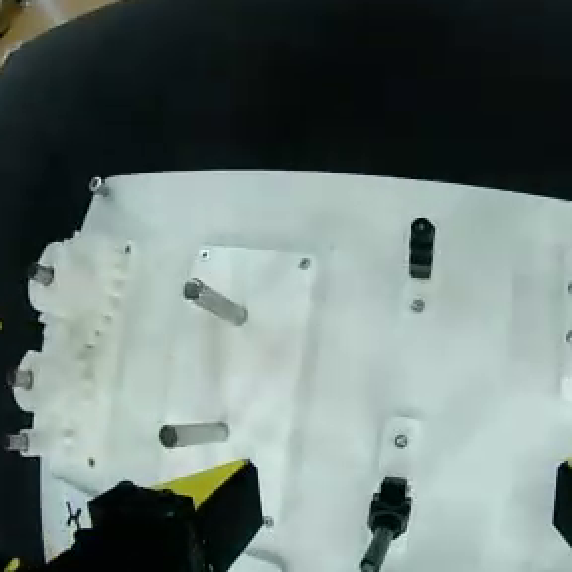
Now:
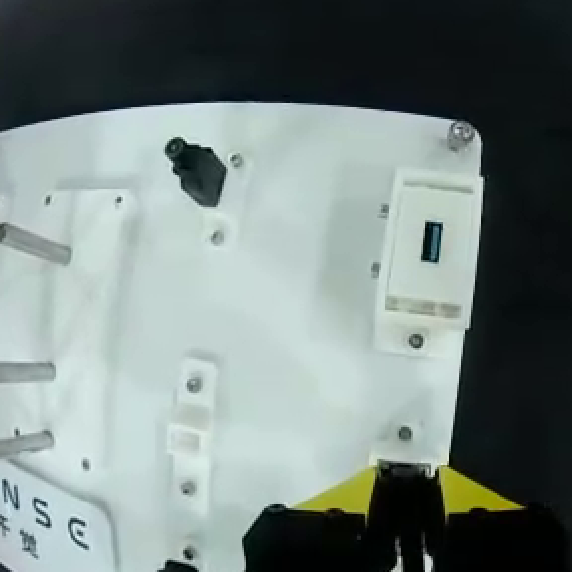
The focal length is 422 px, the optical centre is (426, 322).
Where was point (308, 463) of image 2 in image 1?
[505, 501]
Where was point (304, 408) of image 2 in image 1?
[504, 452]
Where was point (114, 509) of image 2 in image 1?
[289, 562]
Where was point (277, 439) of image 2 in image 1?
[478, 481]
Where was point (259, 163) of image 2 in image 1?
[444, 238]
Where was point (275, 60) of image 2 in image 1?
[431, 139]
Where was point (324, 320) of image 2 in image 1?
[519, 378]
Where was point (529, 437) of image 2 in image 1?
out of view
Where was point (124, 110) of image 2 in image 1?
[277, 172]
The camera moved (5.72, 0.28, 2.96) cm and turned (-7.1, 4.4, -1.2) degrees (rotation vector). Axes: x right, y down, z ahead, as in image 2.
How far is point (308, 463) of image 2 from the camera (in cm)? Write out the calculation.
Same point in image 1: (505, 501)
Lens distortion: too large to triangulate
Estimated depth ≈ 13.2 cm
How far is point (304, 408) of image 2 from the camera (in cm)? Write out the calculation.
Same point in image 1: (504, 452)
Lens distortion: too large to triangulate
Estimated depth ≈ 13.4 cm
